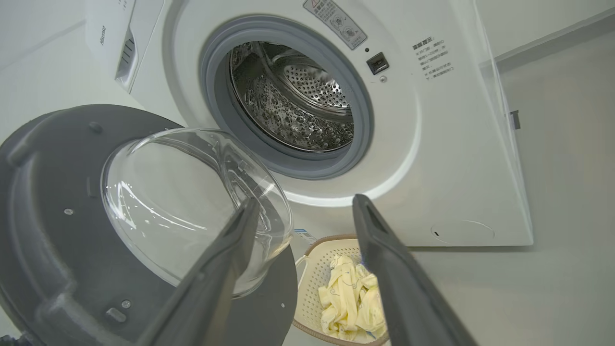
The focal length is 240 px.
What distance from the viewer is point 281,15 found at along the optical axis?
0.284 m

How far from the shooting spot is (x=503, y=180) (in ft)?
1.076

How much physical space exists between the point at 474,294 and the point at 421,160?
1.023 ft

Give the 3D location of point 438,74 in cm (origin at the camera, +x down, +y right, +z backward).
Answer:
(-10.8, 14.6, -25.8)

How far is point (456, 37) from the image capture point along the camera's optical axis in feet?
0.743

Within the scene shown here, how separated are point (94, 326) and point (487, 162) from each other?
44.7cm

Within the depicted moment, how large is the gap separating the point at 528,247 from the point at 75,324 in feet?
2.154

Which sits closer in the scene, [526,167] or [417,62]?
[417,62]

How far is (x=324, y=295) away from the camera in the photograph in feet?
1.909

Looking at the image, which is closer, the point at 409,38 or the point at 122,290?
the point at 122,290

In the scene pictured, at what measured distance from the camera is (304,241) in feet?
2.799

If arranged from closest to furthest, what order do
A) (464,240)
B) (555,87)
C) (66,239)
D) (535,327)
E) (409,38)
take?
(66,239), (409,38), (535,327), (464,240), (555,87)

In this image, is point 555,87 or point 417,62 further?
point 555,87

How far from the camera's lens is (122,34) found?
391 millimetres

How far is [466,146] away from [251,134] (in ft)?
1.334

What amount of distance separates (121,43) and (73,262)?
41.0cm

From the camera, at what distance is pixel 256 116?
22.17 inches

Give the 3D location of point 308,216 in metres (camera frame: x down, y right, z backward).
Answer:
(0.119, 0.005, -0.634)

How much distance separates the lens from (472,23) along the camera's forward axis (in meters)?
0.240

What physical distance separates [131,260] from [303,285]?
18.06 inches

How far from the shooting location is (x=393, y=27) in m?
0.240

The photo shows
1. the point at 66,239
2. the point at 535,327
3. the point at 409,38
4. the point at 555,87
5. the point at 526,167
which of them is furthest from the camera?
the point at 555,87

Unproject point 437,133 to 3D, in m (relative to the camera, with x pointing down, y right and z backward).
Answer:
(-0.052, 0.174, -0.311)
